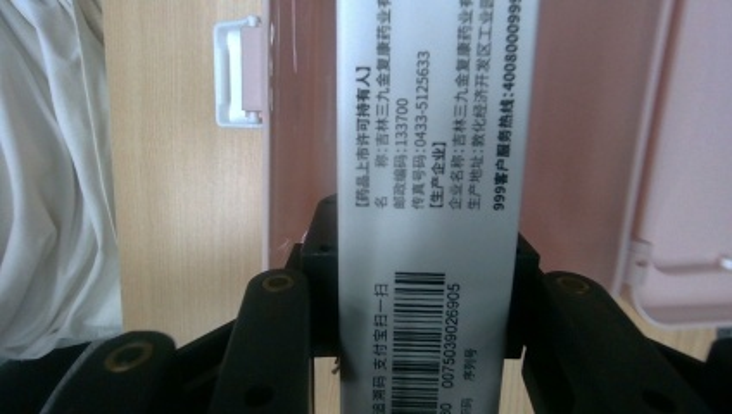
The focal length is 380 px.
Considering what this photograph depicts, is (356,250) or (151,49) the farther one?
(151,49)

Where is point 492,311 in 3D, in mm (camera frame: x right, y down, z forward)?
(25, 20, 73)

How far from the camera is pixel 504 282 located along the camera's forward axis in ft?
0.234

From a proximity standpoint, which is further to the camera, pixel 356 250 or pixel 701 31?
pixel 701 31

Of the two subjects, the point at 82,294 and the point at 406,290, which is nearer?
the point at 406,290

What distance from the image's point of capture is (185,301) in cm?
30.1

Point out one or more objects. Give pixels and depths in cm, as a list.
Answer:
- medicine box (437, 173): 6.7 cm

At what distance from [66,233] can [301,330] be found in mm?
329

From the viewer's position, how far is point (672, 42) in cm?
21.8

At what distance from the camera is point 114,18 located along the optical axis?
0.255 m

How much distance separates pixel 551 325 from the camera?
0.068 meters

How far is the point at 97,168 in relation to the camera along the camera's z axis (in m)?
0.283

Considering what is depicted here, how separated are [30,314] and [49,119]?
16.9cm

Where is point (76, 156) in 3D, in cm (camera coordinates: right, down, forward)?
(-21.6, -3.8, 27.9)

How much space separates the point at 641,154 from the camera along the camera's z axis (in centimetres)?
23.1

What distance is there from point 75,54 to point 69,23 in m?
0.020

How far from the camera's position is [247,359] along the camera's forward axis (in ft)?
0.180

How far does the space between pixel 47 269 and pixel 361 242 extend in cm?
34.9
